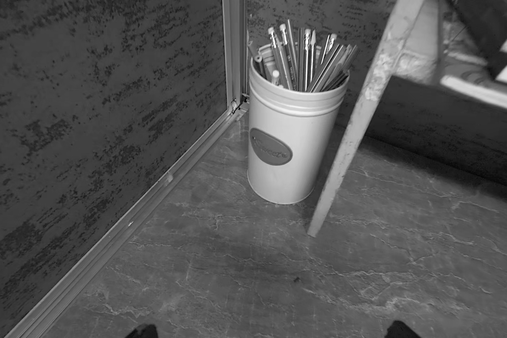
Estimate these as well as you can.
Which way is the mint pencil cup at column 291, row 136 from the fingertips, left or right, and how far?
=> The sideways correction needed to align the end effector with the mint pencil cup at column 291, row 136 is 22 millimetres right.
